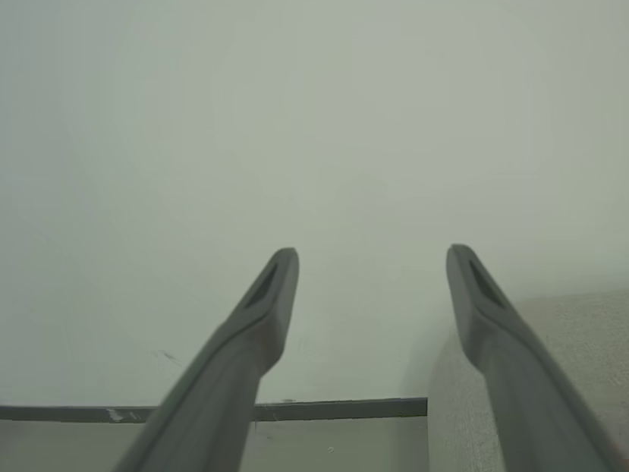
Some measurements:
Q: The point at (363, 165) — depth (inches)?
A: 17.5
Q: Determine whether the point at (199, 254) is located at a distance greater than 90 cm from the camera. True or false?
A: false
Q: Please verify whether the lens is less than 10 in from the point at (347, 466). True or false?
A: false
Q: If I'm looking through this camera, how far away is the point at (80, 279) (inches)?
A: 25.5
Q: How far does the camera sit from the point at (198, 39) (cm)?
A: 41.3
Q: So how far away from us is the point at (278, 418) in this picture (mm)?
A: 709
